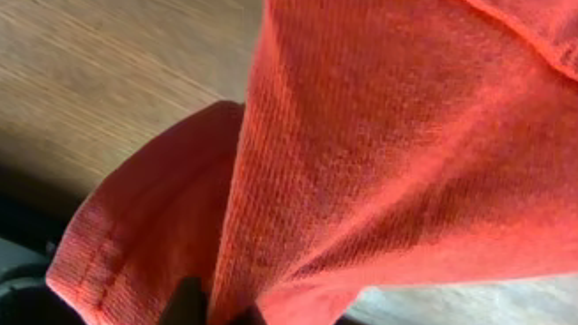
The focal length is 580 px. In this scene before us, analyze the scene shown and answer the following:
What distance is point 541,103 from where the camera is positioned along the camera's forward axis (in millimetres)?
207

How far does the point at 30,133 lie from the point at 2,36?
46 mm

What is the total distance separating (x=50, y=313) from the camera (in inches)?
8.79

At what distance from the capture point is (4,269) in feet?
0.788

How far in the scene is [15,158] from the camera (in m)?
0.244

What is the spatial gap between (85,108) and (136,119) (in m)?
0.022

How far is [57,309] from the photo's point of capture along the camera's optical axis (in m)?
0.226

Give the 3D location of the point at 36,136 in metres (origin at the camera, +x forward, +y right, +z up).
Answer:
(0.237, -0.109, 0.011)

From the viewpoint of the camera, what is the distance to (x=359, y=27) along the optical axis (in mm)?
164

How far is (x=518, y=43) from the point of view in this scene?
0.630 feet

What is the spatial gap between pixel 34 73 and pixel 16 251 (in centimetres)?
7.8

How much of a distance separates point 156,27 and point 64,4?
0.116 ft

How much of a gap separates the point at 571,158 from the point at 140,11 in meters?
0.165

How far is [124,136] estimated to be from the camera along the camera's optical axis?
0.238 m

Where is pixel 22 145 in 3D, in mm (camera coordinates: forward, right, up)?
(240, -117, 7)

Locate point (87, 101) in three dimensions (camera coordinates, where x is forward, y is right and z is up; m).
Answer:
(0.227, -0.083, 0.025)

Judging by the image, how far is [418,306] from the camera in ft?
1.006
